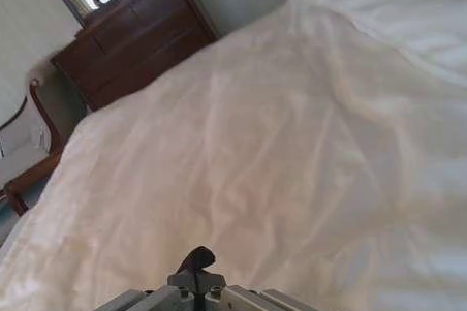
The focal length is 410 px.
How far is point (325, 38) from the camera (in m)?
0.923
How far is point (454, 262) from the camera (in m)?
0.366
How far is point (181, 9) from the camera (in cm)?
285.5
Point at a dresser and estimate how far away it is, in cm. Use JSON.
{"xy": [152, 27], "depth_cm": 293.2}
